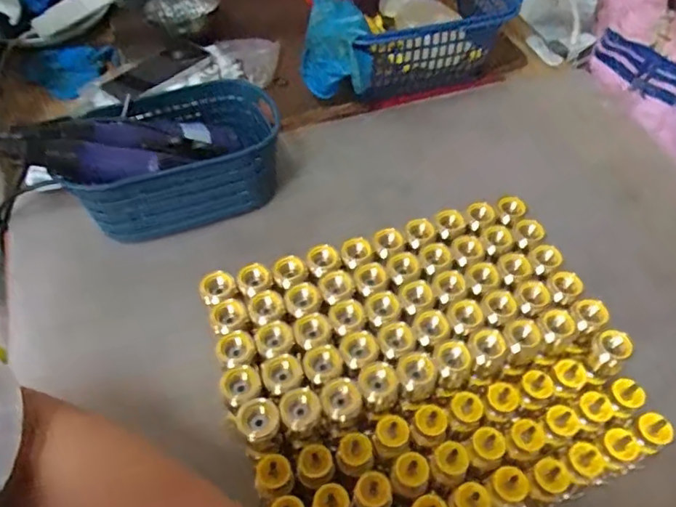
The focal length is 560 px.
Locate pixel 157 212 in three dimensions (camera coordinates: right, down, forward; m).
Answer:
(-0.188, -0.043, 0.589)

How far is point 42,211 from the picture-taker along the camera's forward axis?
0.622 meters

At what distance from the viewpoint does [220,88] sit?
0.642 metres

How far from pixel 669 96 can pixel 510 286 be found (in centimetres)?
40.3

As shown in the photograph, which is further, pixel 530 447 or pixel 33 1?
pixel 33 1

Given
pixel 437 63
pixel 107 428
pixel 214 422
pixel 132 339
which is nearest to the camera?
pixel 107 428

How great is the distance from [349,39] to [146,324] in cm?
38.3

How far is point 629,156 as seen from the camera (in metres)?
0.656

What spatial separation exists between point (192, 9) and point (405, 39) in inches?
14.68

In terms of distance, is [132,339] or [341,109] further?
[341,109]

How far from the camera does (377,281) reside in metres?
0.501

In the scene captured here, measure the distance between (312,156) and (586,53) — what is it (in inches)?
18.64

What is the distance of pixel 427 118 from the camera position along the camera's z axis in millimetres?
700

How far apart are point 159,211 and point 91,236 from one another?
86 mm

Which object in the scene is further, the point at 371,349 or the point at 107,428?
the point at 371,349

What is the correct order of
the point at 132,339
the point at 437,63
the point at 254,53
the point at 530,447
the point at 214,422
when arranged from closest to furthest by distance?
1. the point at 530,447
2. the point at 214,422
3. the point at 132,339
4. the point at 437,63
5. the point at 254,53

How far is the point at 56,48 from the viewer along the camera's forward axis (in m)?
0.802

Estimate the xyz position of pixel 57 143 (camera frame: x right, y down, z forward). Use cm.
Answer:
(-26.6, -10.4, 53.6)

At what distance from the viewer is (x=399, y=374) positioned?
17.56 inches

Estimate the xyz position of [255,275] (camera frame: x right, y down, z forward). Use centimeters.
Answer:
(-7.3, 2.0, 49.7)

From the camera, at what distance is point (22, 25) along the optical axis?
2.626 ft

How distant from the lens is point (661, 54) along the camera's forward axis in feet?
2.350

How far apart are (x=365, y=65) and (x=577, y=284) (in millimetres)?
368
